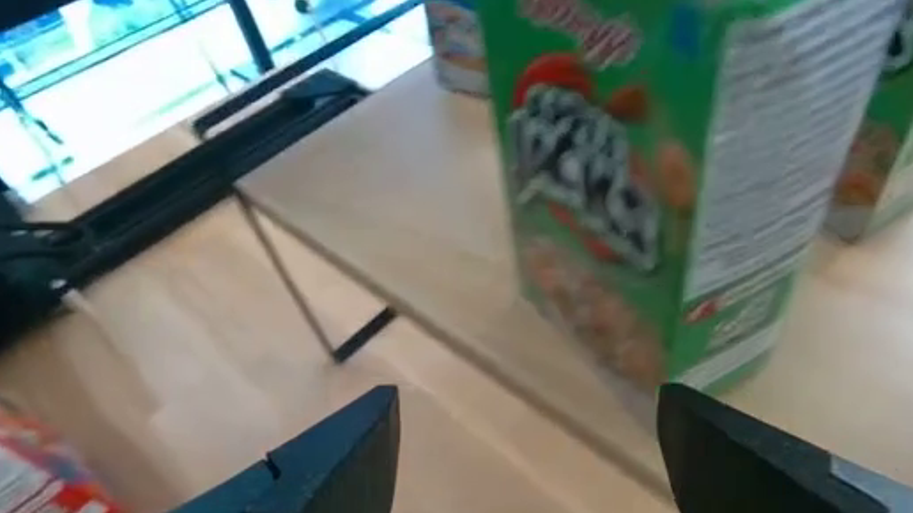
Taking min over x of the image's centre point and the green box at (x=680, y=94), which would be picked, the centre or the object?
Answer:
the centre
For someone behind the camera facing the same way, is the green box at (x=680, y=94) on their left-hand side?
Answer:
no
